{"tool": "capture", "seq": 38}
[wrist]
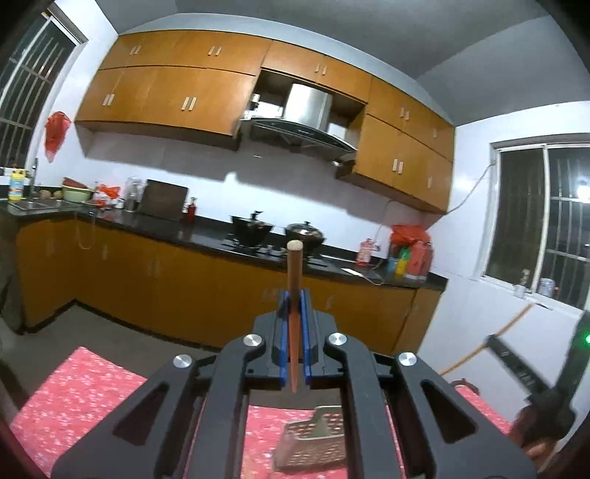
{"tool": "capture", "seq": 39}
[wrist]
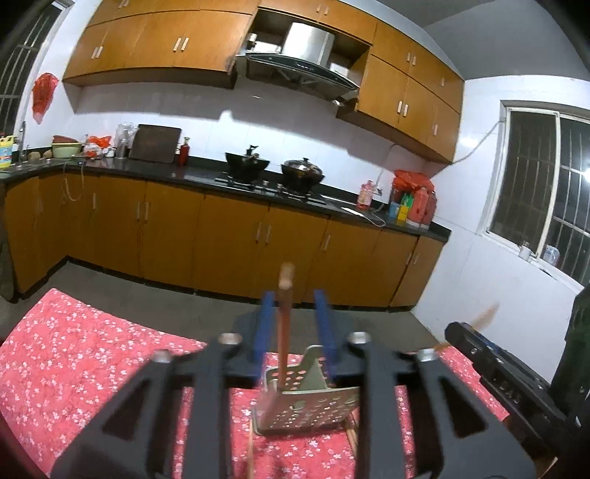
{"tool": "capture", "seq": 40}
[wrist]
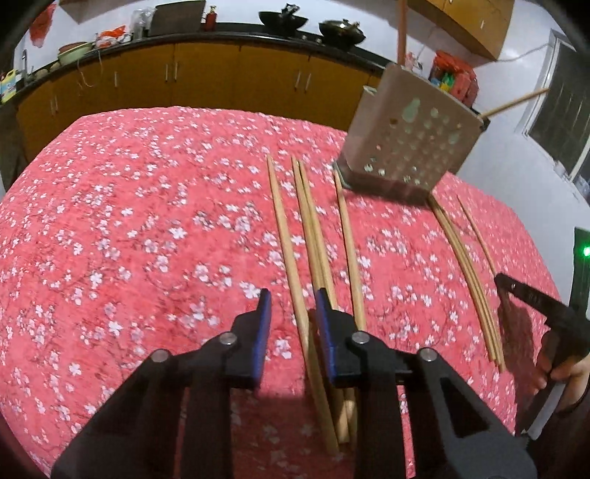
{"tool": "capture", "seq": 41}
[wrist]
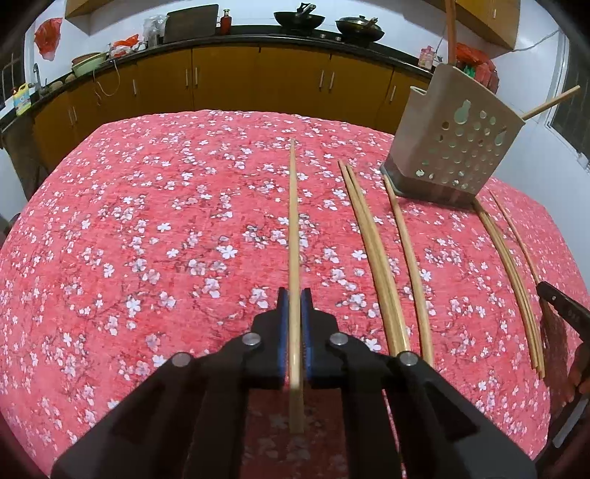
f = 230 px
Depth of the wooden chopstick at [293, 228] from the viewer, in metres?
0.16m
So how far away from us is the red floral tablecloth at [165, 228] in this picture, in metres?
0.15m
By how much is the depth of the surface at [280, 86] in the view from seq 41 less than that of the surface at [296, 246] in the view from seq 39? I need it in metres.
0.37m
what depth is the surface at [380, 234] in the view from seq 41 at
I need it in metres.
0.17m
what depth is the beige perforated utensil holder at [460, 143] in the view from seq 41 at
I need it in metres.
0.16m
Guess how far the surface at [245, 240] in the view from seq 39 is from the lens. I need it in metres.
1.33m
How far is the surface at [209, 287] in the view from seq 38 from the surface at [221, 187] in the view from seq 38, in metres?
0.88m
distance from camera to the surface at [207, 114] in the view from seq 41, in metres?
0.29m
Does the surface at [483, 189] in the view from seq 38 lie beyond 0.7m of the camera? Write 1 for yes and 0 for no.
1
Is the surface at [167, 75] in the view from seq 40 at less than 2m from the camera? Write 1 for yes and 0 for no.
1
